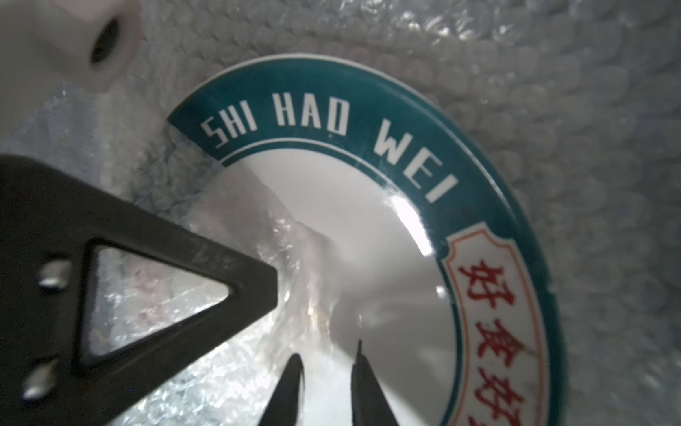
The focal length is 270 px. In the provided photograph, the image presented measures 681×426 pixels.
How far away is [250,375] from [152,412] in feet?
0.22

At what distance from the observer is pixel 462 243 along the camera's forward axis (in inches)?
3.19

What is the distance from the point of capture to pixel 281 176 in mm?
106

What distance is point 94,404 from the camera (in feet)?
0.21

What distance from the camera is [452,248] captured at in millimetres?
83

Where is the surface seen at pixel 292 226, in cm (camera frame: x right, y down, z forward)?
(-1.9, 0.5, 10.9)

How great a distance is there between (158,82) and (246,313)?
0.376ft

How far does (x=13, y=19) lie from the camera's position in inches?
2.72

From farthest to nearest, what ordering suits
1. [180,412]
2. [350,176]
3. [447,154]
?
[180,412], [350,176], [447,154]

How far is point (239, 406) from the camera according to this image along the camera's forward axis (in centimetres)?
12.3

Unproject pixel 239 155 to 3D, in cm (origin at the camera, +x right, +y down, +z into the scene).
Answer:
(-4.2, -2.2, 11.1)

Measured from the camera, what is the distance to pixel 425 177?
0.08m

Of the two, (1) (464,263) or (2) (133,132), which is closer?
(1) (464,263)

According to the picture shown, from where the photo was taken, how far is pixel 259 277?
0.10 meters

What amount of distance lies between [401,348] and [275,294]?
50 mm

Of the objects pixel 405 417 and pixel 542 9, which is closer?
pixel 542 9

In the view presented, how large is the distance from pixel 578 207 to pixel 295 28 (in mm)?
109

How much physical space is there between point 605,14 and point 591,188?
0.138 ft

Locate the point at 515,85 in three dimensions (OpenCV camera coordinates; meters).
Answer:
(0.051, -0.035, 0.081)

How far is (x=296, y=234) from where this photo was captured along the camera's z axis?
0.11 m

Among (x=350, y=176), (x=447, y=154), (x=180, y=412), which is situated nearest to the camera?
(x=447, y=154)

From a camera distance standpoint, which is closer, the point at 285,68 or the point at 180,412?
the point at 285,68

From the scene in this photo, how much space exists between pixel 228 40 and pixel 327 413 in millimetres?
151
